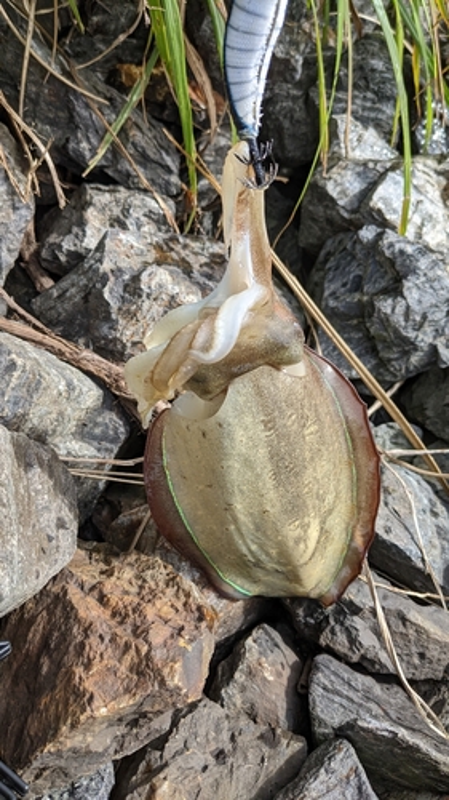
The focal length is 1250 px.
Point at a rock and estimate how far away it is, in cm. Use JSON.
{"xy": [128, 288], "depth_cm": 64.8}
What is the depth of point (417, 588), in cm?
65.8
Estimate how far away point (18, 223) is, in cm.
65.6
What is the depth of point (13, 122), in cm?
65.8
